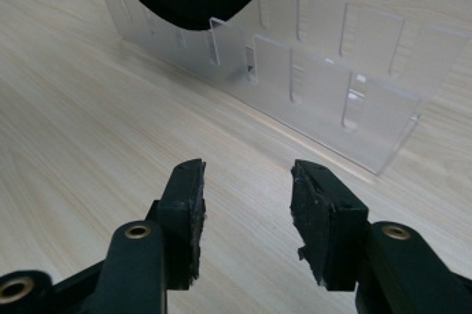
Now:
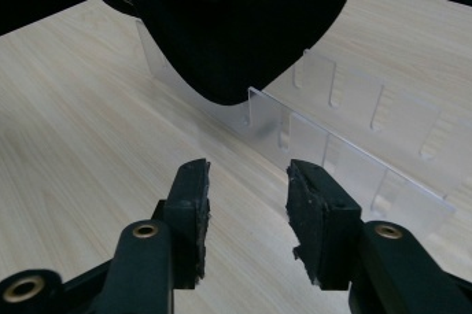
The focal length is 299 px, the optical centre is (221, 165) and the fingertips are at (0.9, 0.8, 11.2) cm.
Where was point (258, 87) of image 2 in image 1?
[222, 16]
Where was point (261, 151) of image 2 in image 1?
[233, 93]
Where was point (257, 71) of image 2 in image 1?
[221, 4]
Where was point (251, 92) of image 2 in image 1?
[214, 22]
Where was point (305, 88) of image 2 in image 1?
[272, 26]
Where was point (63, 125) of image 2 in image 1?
[31, 90]
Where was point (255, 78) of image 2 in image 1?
[217, 10]
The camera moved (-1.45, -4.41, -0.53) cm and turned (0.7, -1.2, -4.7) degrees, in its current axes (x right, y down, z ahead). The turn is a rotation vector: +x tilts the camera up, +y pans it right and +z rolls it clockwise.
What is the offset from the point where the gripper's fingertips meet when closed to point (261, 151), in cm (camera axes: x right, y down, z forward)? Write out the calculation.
Same point in image 1: (233, 93)
Lens distortion: small
Without the rotation = (233, 93) rotated by (-0.7, 1.2, 4.7) degrees = (245, 98)
Shift in y = 98 - 151 = -53 px
Pixels from centre = 98 - 165 = -67 px
Depth = (focal length * move down - pixels from centre * move ahead) / shift = (299 * (-4.41) - (-67) * (-0.53)) / (-53) = (-1318.59 - 35.51) / (-53) = -1354.1 / (-53) = 25.5 cm
Right of the camera = (x - centre x) * depth / focal length = (261 - 221) * 25.5 / 299 = 3.4 cm
Down from the camera = (y - centre y) * depth / focal length = (151 - 165) * 25.5 / 299 = -1.2 cm
Offset = (right, down, depth) - fingertips = (3.4, -1.2, 25.5) - (0.9, 0.8, 11.2) = (2.5, -2.0, 14.3) cm
Is that point where the fingertips would close? no
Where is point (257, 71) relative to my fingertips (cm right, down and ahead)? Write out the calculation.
Same point in image 1: (221, 4)
Lens distortion: small
Without the rotation = (221, 4) rotated by (-0.7, 1.2, 4.7) degrees = (240, 9)
Shift in y = 9 - 71 = -62 px
Pixels from centre = 9 - 165 = -156 px
Depth = (focal length * move down - pixels from centre * move ahead) / shift = (299 * (-4.41) - (-156) * (-0.53)) / (-62) = (-1318.59 - 82.68) / (-62) = -1401.27 / (-62) = 22.6 cm
Right of the camera = (x - centre x) * depth / focal length = (257 - 221) * 22.6 / 299 = 2.7 cm
Down from the camera = (y - centre y) * depth / focal length = (71 - 165) * 22.6 / 299 = -7.1 cm
Offset = (right, down, depth) - fingertips = (2.7, -7.1, 22.6) - (0.9, 0.8, 11.2) = (1.8, -7.9, 11.4) cm
Is that point where the fingertips would close? no
